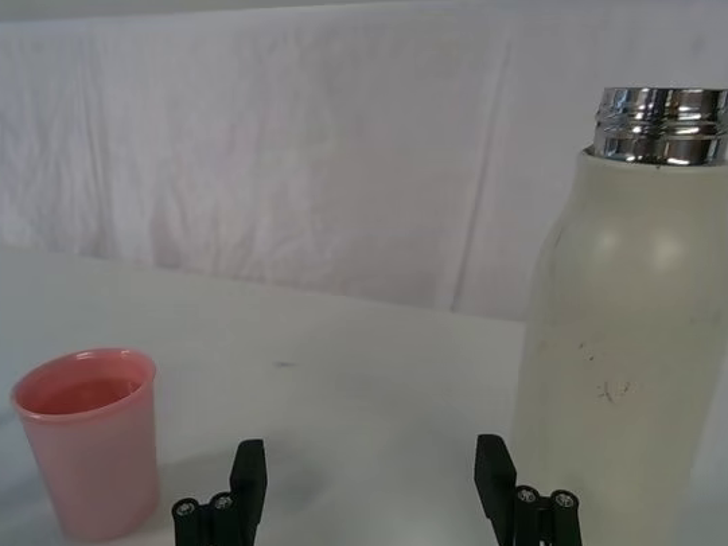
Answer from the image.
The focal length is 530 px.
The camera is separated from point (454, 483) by 31.8cm.
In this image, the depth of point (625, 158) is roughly 17.2cm.
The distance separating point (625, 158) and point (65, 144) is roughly 78.0cm.
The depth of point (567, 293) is 17.7cm.
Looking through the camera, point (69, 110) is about 72.4cm away.
